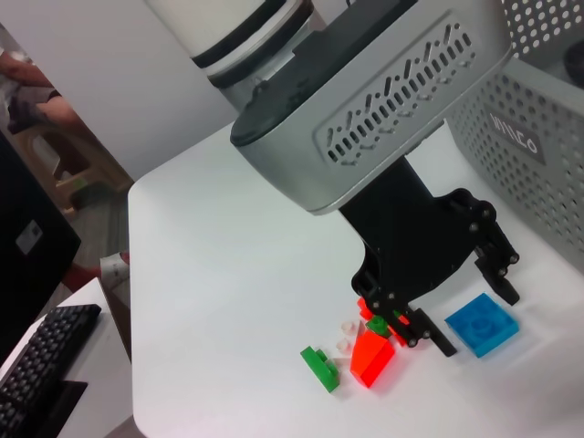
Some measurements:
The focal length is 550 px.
Input: Estimate the depth separation of pixel (295, 421) relative to pixel (416, 272). Report lengths in mm.
Output: approx. 98 mm
Input: Looking from the camera, how much further away is pixel (52, 197) than pixel (109, 405)? Report lengths in mm.
Output: approx. 1771 mm
Input: Can you tell me which is farther away, pixel (400, 233) or pixel (251, 178)?
Output: pixel (251, 178)
Input: How far is pixel (295, 421) located from pixel (251, 178)? Report lengths in mm.
Output: approx. 309 mm
Input: Does pixel (464, 303) fall at a range of less than 900 mm from the camera?
Output: yes
